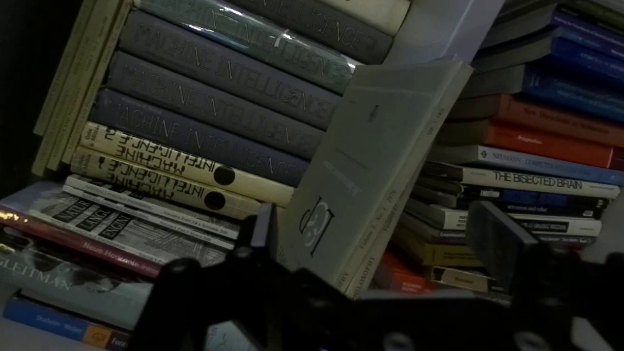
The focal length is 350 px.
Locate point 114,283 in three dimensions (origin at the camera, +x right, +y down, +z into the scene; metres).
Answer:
(-0.190, 0.104, 0.331)

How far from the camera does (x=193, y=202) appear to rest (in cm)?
38.9

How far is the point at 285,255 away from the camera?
32.6cm

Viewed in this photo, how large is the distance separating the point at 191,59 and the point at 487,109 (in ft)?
1.190

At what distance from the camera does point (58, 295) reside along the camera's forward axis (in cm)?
32.7

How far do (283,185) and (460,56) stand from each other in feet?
0.740

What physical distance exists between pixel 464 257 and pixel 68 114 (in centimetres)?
49.1

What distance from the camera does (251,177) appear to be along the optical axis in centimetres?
39.6

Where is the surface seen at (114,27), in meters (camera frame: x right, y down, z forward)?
(-0.198, -0.148, 0.343)

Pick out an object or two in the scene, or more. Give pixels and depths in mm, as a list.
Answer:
- upright books [228,77]: 365 mm

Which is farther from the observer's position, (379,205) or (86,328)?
(86,328)

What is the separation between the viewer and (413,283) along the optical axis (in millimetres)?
460

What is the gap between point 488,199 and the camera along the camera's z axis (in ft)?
1.476

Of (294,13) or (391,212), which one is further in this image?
(294,13)

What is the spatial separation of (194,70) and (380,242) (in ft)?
0.857

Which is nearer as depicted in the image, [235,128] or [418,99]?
[418,99]

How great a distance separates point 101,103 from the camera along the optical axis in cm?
35.6

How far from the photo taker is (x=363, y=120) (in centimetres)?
29.3
